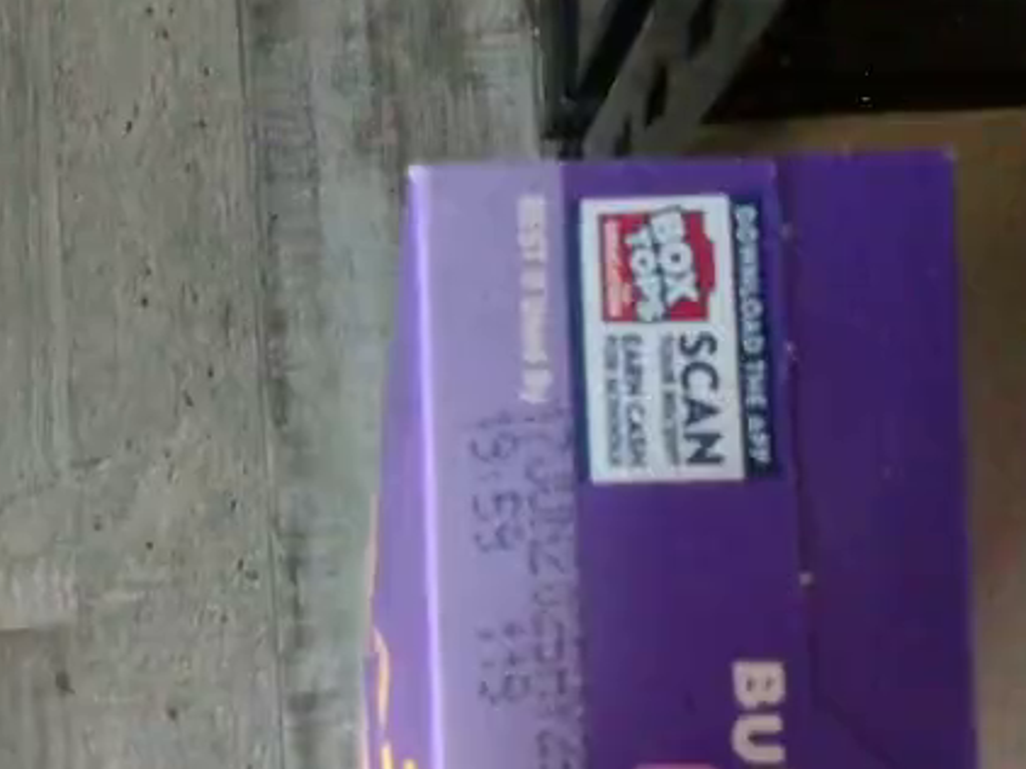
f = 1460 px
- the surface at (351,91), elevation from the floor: 0 mm
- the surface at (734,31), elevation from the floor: 183 mm
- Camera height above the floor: 420 mm
